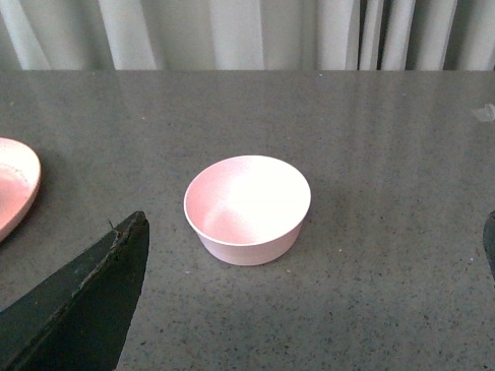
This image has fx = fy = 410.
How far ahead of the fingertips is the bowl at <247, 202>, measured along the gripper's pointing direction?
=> 265 millimeters
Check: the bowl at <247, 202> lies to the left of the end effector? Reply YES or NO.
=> YES
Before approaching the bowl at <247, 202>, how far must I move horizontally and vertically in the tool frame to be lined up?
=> left by 47 millimeters; down by 216 millimeters
